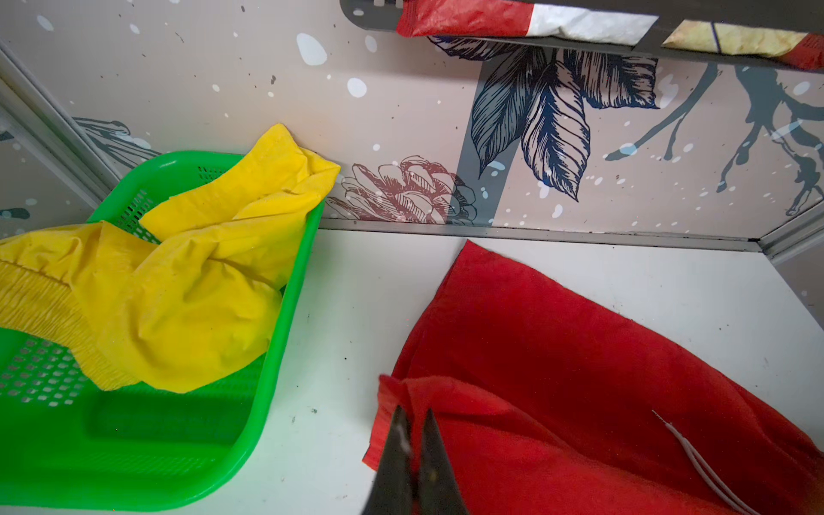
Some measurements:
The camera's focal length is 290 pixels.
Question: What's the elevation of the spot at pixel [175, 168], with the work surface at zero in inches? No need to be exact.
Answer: 4 in.

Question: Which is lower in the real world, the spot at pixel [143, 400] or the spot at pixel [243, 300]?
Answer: The spot at pixel [143, 400].

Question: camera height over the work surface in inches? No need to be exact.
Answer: 15 in.

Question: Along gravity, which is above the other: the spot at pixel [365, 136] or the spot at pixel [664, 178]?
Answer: The spot at pixel [365, 136].

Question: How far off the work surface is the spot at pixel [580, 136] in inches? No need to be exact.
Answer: 6 in.

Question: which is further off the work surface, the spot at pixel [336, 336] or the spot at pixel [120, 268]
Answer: The spot at pixel [120, 268].

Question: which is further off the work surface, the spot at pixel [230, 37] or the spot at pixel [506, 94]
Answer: The spot at pixel [230, 37].

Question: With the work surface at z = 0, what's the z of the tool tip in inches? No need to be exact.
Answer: 11 in.

